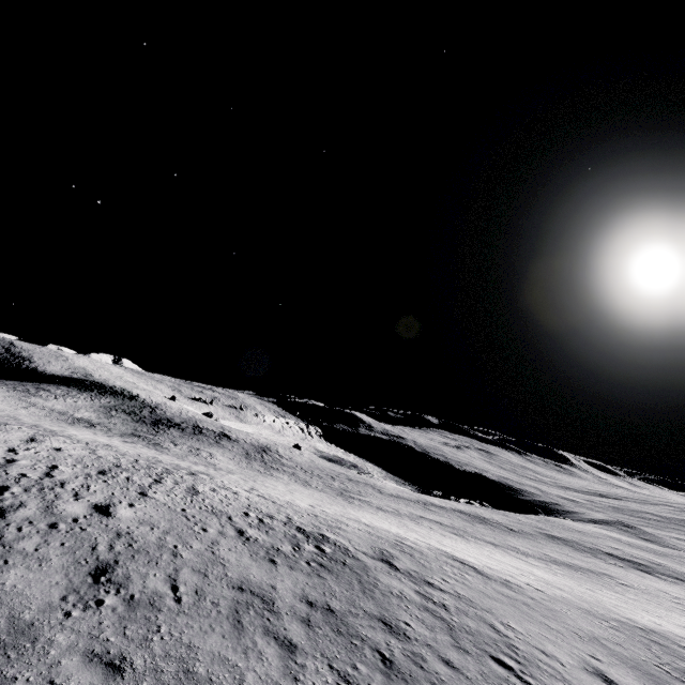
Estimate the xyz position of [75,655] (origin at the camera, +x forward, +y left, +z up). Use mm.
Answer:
(6973, 5436, -6373)

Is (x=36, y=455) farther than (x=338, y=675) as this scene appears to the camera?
Yes

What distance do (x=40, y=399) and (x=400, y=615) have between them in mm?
73917

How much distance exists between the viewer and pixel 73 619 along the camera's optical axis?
25.9 feet

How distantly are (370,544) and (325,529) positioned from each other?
2555 millimetres

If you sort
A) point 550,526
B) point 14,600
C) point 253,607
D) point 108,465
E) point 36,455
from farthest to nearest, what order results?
point 550,526, point 108,465, point 36,455, point 253,607, point 14,600

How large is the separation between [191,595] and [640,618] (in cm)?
2340

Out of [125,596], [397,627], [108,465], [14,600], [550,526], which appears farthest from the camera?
[550,526]

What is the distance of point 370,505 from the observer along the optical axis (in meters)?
39.2

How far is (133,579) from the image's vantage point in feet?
32.2

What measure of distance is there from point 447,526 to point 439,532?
7280 mm

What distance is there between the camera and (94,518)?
41.7ft

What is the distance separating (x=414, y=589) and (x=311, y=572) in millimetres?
4320

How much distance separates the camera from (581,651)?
12.0m

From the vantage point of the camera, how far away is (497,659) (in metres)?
10.2

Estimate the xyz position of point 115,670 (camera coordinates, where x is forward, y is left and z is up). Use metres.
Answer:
(6.85, 4.55, -6.56)

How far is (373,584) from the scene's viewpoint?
1310cm

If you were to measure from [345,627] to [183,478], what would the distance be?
15.6m

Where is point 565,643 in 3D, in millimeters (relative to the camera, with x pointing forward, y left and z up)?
(12242, -7977, -10769)

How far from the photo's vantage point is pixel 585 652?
12.0m

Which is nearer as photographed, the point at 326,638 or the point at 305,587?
the point at 326,638

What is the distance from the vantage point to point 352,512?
30.0 meters

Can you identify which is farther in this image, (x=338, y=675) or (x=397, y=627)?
(x=397, y=627)
